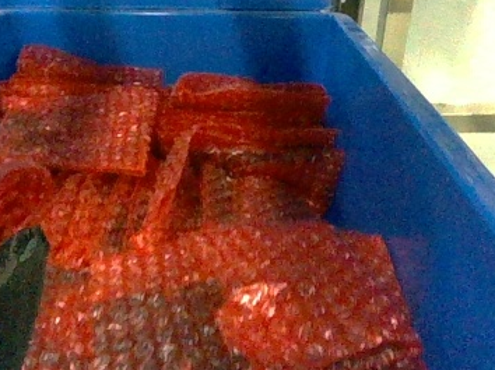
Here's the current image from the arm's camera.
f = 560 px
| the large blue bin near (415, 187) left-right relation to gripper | right |
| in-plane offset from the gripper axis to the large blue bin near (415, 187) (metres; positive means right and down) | 0.091, 0.105 |
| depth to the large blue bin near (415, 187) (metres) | 0.291 |
